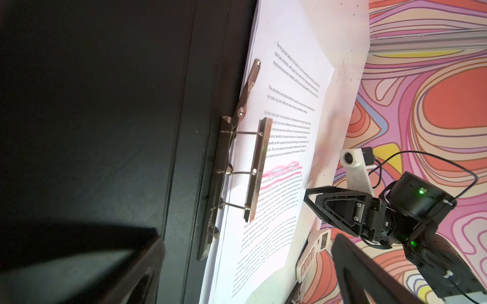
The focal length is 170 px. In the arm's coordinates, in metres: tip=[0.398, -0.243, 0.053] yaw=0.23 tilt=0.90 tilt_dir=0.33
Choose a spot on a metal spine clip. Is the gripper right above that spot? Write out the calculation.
Metal spine clip: pixel (259, 168)
Where the gripper would land: (199, 216)
Gap right in the image ~ 0.032 m
Gap up in the image ~ 0.028 m
Image right, in the arm's axes = (cos(yaw), sin(yaw)) = (cos(0.23), sin(0.23)) = (0.974, 0.228)
Image up, in the arm's axes = (-sin(yaw), cos(yaw)) = (-0.228, 0.974)
Move = gap right * image right + gap up * image up = 0.032 * (0.974, 0.228) + 0.028 * (-0.228, 0.974) = (0.025, 0.035) m
New position = tip + move = (0.398, -0.243) + (0.025, 0.035) = (0.423, -0.208) m
Length of the move = sqrt(0.025**2 + 0.035**2) = 0.043 m
Lined up (within 0.02 m)? 0.043 >= 0.02, so no
